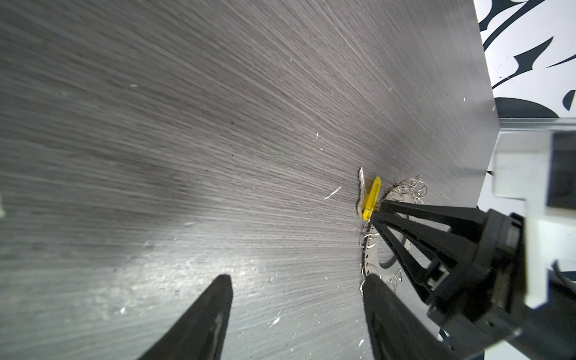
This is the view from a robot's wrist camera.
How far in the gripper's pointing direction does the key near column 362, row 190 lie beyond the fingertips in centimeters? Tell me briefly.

Around 12.6 cm forward.

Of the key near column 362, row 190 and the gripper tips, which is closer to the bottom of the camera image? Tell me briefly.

The gripper tips are closer to the bottom edge than the key near column 362, row 190.

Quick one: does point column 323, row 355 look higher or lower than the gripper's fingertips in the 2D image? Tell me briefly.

In the 2D image, point column 323, row 355 appears lower than the gripper's fingertips.

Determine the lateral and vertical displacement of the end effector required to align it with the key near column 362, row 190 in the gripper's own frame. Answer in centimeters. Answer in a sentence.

In the end effector's frame, pointing the fingers straight at the key near column 362, row 190 calls for a shift of 7.5 cm to the right and 2.8 cm down.

